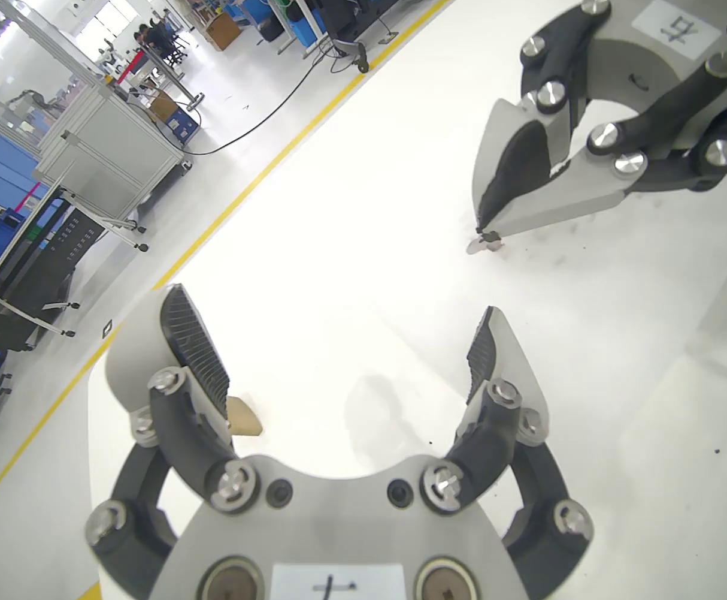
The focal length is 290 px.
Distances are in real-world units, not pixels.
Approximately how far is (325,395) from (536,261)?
180 mm

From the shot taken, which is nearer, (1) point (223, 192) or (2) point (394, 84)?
(2) point (394, 84)

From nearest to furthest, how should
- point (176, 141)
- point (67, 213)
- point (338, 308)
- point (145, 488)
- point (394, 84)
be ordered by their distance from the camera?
point (145, 488) → point (338, 308) → point (394, 84) → point (67, 213) → point (176, 141)

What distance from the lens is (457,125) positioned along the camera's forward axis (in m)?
0.279

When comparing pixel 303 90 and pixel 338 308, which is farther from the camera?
pixel 303 90

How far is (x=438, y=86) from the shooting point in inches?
12.49

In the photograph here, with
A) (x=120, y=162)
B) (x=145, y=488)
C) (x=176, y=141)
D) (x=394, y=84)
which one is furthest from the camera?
(x=176, y=141)

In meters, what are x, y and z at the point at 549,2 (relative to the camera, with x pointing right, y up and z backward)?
(0.214, 0.339, -0.298)

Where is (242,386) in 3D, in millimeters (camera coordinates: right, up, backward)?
(-114, -81, -264)

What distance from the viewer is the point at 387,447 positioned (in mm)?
192

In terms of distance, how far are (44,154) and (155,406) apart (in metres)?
3.401

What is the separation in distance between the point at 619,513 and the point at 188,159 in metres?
3.525

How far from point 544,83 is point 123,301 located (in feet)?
9.438

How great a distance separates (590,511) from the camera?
14.1cm

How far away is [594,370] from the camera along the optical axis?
0.162 m

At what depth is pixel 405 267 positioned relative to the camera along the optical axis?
23.9 cm

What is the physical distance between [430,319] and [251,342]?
0.578 ft

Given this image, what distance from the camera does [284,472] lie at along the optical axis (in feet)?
0.203

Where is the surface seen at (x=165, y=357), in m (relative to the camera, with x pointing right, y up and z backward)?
(-0.054, -0.016, -0.075)

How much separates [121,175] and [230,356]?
3.135m

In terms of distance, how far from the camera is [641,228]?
0.177 meters

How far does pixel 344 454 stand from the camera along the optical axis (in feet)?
0.662
